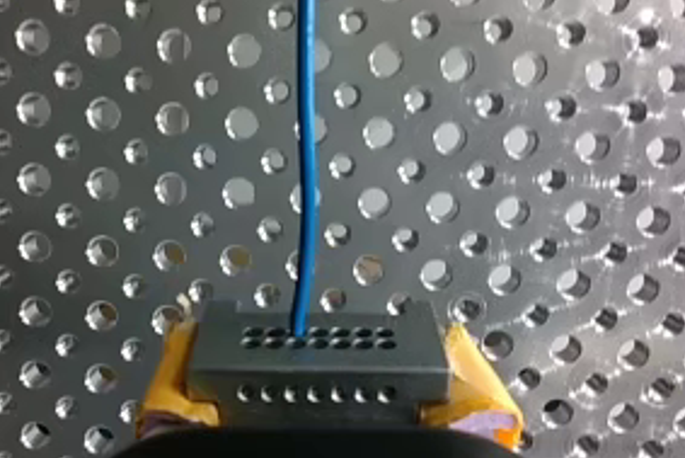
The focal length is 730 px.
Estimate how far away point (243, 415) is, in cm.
11.6
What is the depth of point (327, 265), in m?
0.217
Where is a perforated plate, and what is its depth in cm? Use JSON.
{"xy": [47, 170], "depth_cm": 21.4}
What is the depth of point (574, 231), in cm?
21.3
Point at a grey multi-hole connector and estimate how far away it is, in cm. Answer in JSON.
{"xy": [349, 376], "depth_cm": 11.2}
